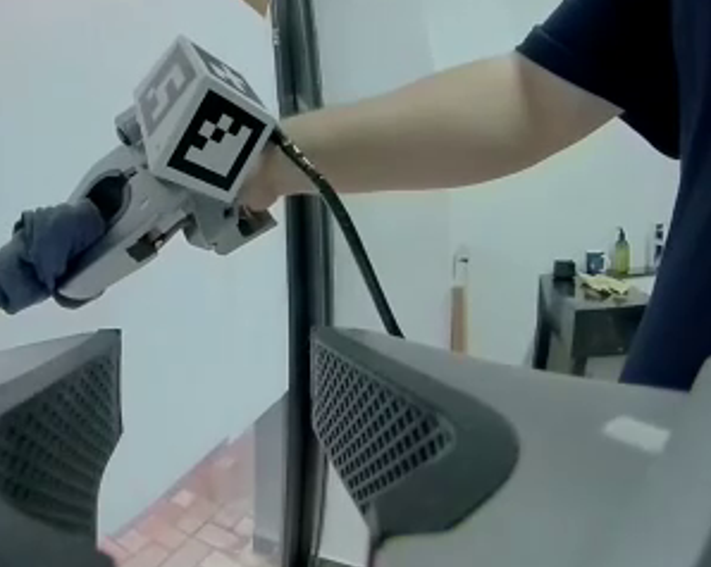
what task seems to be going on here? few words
wiping a glass panel with a cloth

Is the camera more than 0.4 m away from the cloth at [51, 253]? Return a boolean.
False

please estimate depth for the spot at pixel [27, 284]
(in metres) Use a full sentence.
The spot at pixel [27, 284] lies at roughly 0.170 m from the camera.

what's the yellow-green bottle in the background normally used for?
It's normally used to hold and dispense a liquid such as soap or cleaner.

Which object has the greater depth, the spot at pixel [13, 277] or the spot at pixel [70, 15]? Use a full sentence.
Between the spot at pixel [70, 15] and the spot at pixel [13, 277], the one that lies farther from the camera is the spot at pixel [70, 15].

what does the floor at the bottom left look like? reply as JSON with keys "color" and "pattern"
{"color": "reddish", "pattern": "brick-like tiles"}

